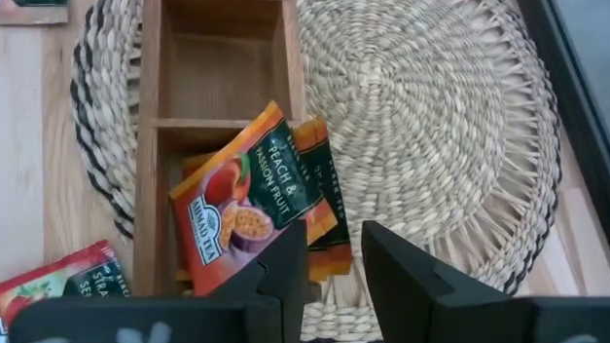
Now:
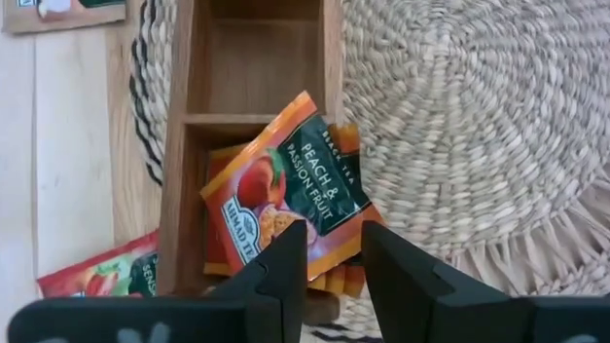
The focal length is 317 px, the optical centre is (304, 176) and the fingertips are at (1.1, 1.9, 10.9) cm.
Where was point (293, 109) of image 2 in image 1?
[265, 116]
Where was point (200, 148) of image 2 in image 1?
[169, 152]
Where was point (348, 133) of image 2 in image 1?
[317, 127]
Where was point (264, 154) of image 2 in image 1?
[234, 156]
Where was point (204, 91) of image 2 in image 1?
[166, 98]
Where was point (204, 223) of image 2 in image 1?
[169, 222]
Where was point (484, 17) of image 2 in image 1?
[407, 56]
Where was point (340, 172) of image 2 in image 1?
[298, 171]
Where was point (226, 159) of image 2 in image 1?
[197, 162]
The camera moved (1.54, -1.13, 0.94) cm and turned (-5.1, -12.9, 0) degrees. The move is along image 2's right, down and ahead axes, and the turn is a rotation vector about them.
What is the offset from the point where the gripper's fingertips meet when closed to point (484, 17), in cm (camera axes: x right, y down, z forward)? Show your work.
In image 1: (407, 56)
Lens distortion: small, but there's too little parallax to triangulate reliably
Depth ≈ 20.9 cm
Right of the camera ≈ 12.1 cm
Down from the camera ≈ -10.6 cm
From the fingertips = (right, down, depth) − fingertips = (12.1, -10.6, 20.9) − (1.1, 1.9, 10.9) = (11.0, -12.5, 10.0) cm
Would closing now pinch that exact spot? no
